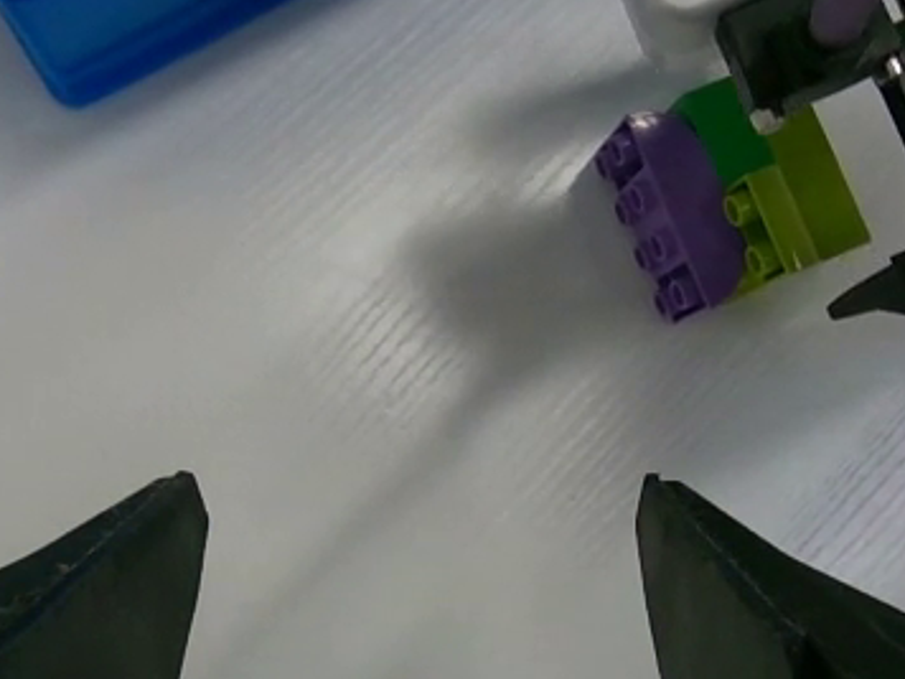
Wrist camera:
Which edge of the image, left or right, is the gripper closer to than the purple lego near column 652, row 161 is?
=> Left.
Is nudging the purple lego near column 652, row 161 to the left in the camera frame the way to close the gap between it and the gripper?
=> Yes.
